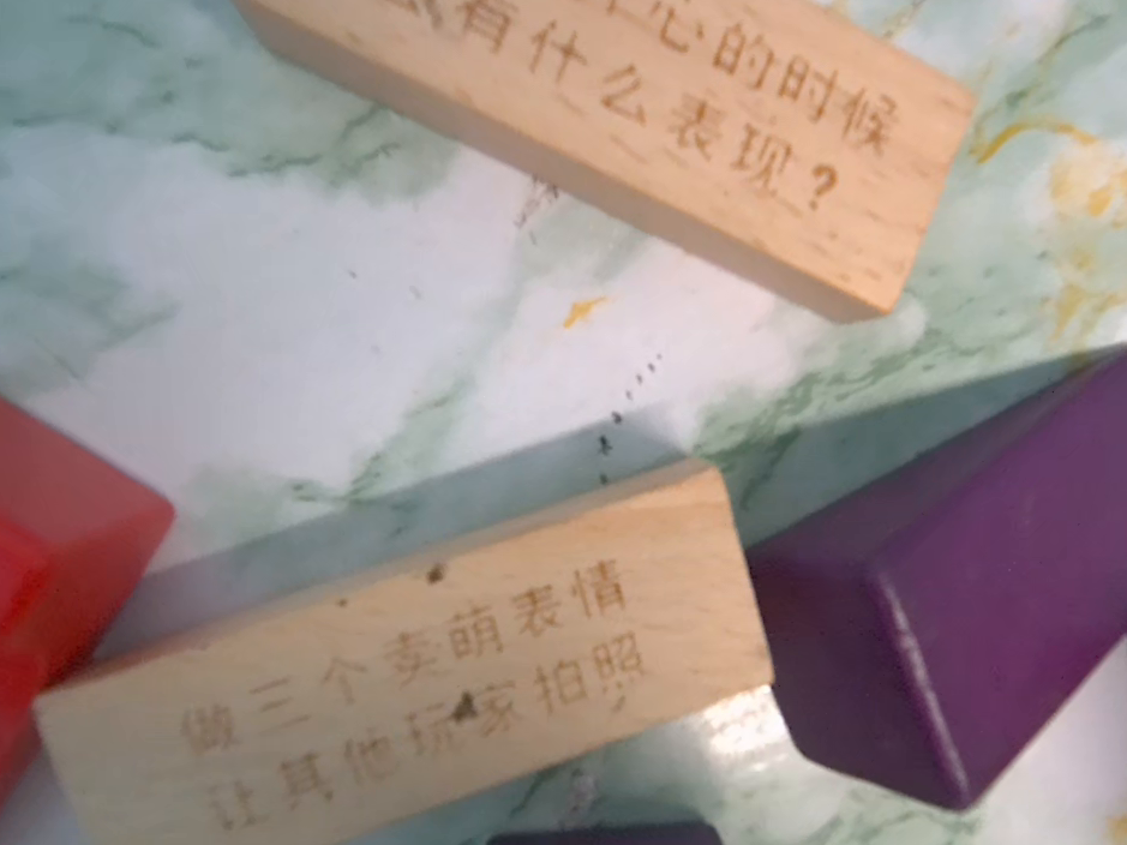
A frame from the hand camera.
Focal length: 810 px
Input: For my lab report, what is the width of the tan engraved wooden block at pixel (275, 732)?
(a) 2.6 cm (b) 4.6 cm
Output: a
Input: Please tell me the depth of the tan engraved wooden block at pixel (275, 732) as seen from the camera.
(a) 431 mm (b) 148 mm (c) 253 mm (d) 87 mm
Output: d
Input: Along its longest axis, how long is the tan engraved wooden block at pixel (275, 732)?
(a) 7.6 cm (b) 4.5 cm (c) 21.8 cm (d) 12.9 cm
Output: a
